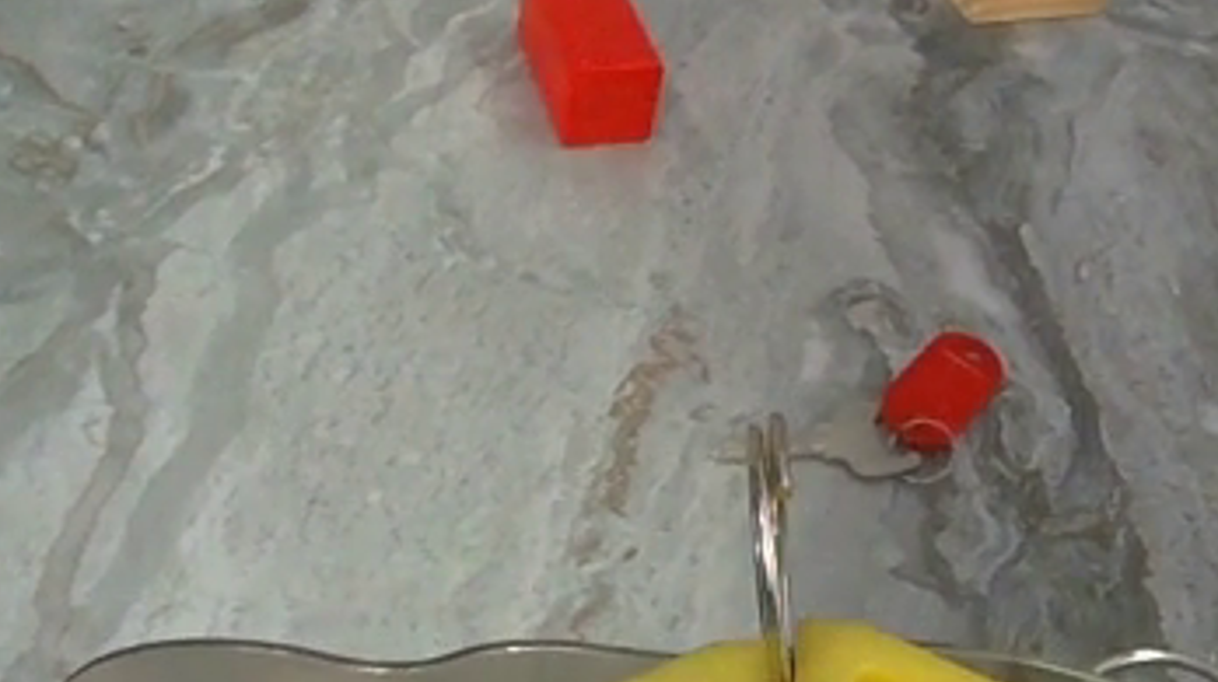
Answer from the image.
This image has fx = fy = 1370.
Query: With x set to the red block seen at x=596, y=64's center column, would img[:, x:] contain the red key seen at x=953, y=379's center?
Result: yes
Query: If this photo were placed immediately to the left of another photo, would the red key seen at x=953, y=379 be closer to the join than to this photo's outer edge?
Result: yes
